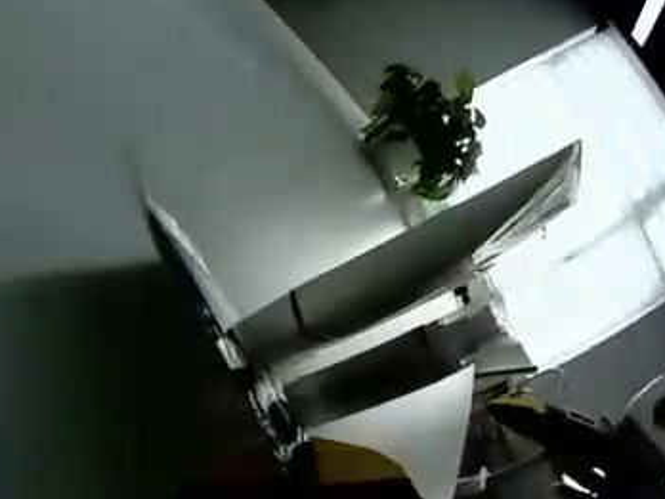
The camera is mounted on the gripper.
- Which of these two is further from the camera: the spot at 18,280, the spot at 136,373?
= spot at 136,373
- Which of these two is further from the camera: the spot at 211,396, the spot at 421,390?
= spot at 421,390
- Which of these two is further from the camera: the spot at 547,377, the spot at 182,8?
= spot at 547,377
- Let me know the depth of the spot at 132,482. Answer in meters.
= 0.103
